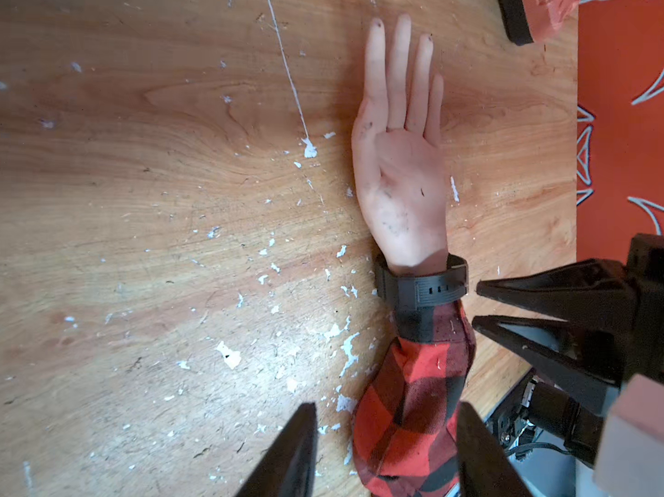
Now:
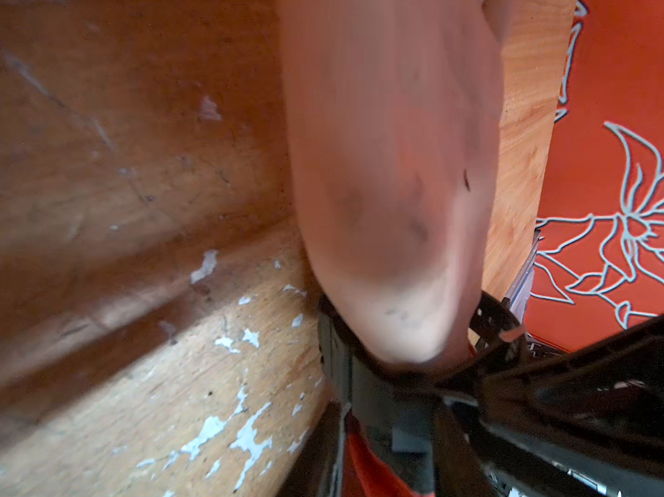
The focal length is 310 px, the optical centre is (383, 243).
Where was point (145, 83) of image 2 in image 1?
[334, 184]
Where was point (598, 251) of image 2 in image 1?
hidden
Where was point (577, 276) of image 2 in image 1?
hidden
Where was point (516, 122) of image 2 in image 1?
[527, 199]
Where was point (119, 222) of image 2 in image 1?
[321, 227]
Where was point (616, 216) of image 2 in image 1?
hidden
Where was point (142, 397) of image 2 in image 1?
[316, 298]
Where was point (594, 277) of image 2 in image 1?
hidden
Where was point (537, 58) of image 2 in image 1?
[540, 156]
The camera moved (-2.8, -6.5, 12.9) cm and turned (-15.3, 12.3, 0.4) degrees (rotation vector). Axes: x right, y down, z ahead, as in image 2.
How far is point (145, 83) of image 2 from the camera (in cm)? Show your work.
Same point in image 1: (334, 184)
Lens distortion: small, but non-square pixels can throw off triangulation
Depth ≈ 7.6 cm
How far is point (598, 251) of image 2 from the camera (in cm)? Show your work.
Same point in image 1: hidden, so can't triangulate
Depth ≈ 59.0 cm
